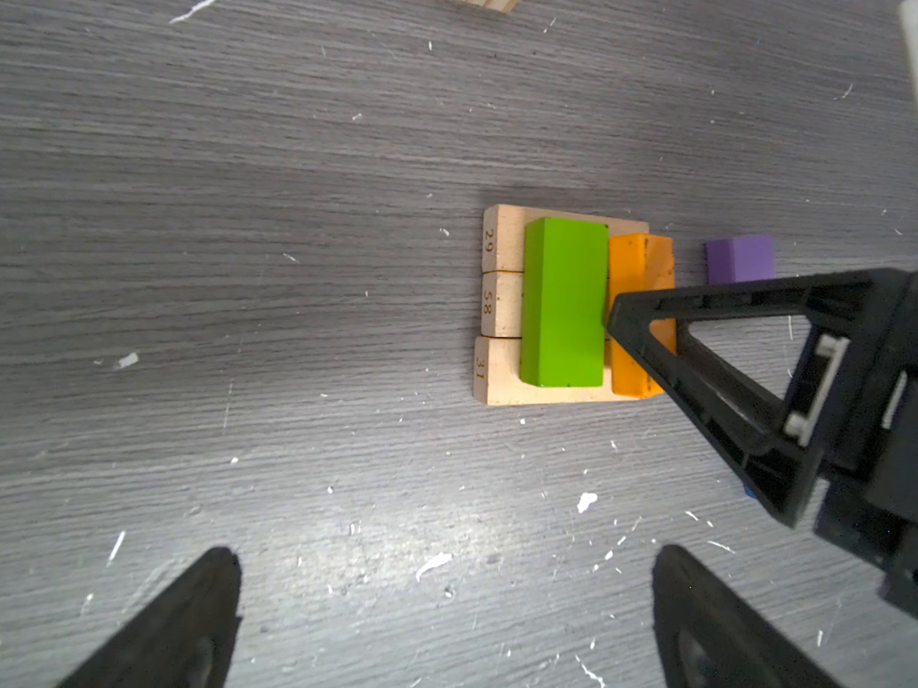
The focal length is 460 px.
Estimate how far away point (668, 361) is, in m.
0.149
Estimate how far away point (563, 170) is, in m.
0.207
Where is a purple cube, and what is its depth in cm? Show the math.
Pixel: (741, 258)
Endpoints: (707, 263), (773, 255)
Size in the image = √((773 − 707)² + (263 − 255)²) = 66 px
Physical size ≈ 3.2 cm
Depth = focal length × physical size ÷ size in the image = 460 × 3.2 ÷ 66 = 22.3 cm
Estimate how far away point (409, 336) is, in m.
0.184
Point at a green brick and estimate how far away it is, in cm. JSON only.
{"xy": [563, 343], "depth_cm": 17.4}
